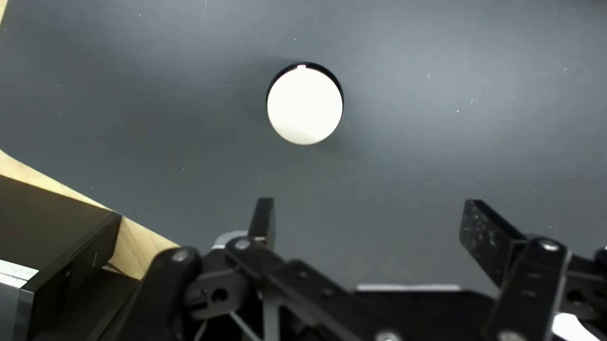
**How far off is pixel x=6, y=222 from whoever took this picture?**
1008 millimeters

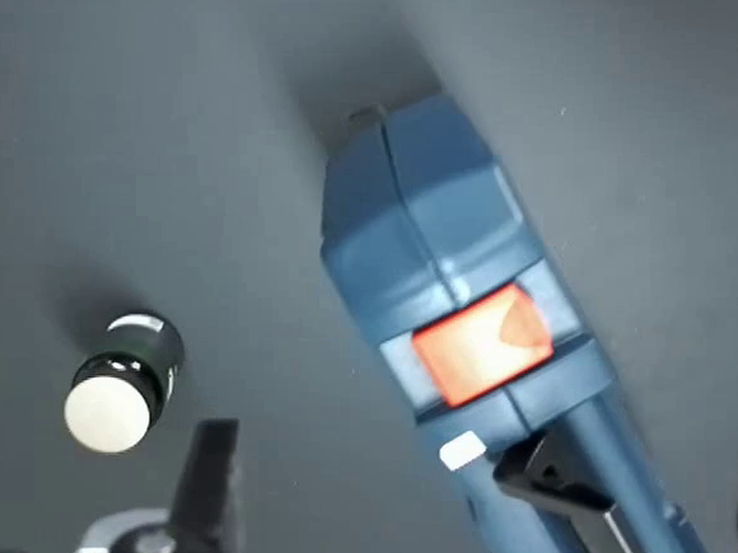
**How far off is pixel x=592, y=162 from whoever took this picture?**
674 millimeters

